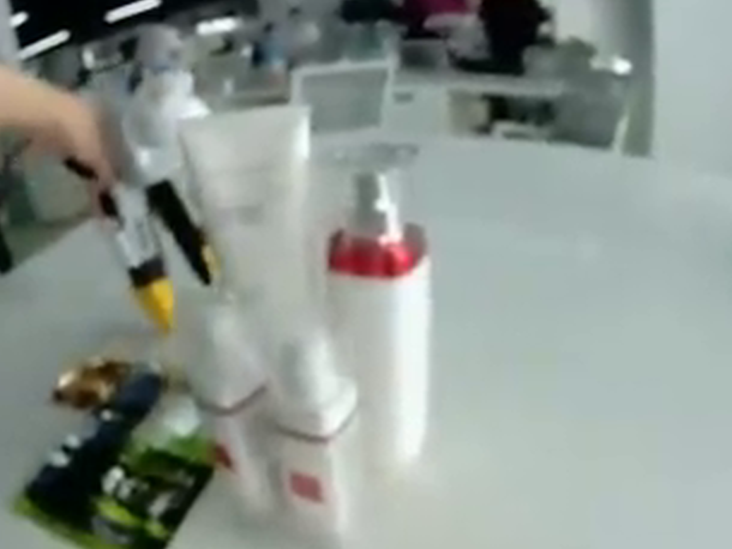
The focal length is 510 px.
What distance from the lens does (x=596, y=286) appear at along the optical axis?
438mm

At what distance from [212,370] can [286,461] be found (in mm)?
47

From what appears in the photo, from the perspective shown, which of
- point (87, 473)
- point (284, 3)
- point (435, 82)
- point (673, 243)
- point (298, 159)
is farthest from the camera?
point (284, 3)

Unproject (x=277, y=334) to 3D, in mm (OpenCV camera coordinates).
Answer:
(-32, 21, 179)

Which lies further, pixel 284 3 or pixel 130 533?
pixel 284 3

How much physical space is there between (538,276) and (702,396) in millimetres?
194

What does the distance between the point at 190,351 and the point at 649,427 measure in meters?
0.270

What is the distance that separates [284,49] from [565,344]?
144.39 inches

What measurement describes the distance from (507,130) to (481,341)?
2.100 metres

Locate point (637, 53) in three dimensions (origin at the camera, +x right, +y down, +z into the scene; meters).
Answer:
(1.574, -1.324, 2.430)

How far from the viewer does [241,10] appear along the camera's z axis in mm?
3544

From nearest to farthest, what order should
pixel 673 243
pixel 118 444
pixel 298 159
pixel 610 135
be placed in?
1. pixel 298 159
2. pixel 118 444
3. pixel 673 243
4. pixel 610 135

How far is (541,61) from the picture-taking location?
127.59 inches

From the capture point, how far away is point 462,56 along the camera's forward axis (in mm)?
3412

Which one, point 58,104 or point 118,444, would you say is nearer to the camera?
point 118,444

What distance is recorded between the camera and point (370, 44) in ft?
11.599

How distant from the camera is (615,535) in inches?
8.19

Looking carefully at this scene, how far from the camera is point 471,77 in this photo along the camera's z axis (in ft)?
8.768

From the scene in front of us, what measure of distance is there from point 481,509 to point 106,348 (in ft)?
1.064

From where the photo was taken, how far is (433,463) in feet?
0.855

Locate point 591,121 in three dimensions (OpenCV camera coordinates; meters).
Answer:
(0.969, -0.686, 1.964)

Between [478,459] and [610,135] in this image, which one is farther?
[610,135]

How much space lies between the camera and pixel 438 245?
526 millimetres
